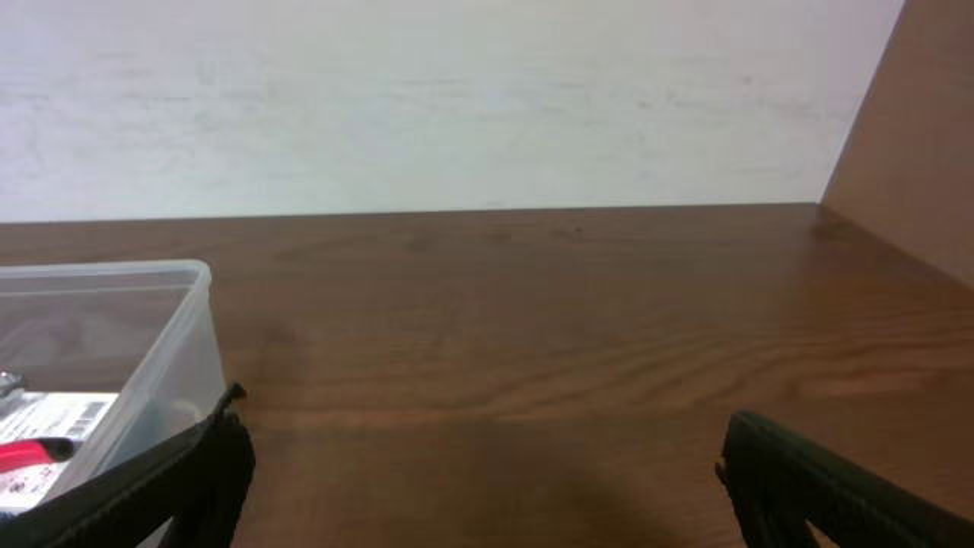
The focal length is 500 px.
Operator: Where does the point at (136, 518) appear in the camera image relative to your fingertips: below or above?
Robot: below
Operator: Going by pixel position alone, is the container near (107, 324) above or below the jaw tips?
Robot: above
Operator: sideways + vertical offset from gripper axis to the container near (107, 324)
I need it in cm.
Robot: 24.2 to the left, then 9.0 down
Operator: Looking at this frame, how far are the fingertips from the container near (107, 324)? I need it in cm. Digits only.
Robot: 32.5
